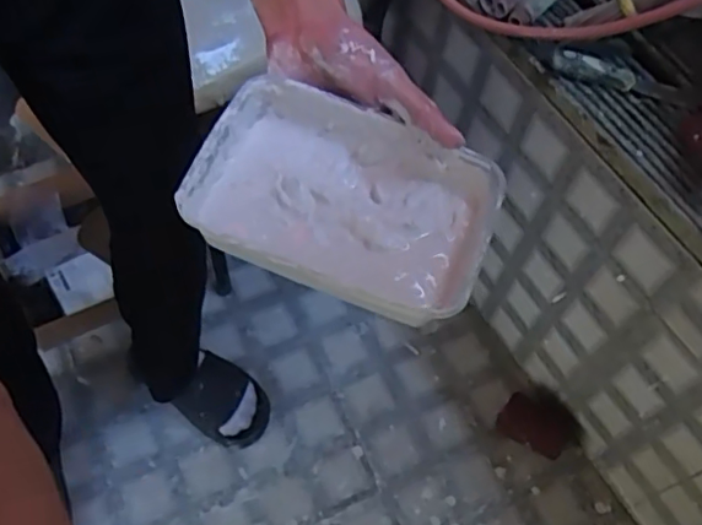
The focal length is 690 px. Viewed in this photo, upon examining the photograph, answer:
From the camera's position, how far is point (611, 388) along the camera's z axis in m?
1.019

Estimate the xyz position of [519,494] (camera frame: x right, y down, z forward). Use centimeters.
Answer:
(27.9, 38.4, 113.7)

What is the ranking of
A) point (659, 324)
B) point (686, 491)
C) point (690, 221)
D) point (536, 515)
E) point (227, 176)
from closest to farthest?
point (227, 176) < point (690, 221) < point (659, 324) < point (686, 491) < point (536, 515)

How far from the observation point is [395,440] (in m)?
1.169

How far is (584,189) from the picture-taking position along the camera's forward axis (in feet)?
2.895

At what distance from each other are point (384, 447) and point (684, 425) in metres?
0.468

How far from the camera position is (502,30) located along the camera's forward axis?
89.9 centimetres

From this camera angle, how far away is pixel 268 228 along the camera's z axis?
397mm

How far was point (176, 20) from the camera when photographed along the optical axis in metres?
0.620

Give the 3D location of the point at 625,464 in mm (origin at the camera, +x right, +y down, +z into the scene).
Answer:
(428, 315, 1073)

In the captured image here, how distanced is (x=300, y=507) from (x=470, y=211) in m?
0.817

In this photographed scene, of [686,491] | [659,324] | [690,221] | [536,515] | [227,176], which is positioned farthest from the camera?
[536,515]

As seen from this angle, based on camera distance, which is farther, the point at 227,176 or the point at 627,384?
the point at 627,384

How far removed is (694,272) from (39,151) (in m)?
1.180

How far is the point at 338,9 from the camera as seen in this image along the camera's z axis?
1.383ft

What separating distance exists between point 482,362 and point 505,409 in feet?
0.307

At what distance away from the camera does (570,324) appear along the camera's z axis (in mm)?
1042

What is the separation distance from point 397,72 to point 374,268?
11.4 centimetres

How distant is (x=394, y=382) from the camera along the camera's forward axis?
1.216 m

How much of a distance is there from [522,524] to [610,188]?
1.914 feet

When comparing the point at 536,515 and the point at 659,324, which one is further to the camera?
the point at 536,515

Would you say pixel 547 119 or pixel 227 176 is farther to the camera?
pixel 547 119

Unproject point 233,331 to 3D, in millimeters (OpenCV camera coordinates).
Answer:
(-210, 124, 1235)
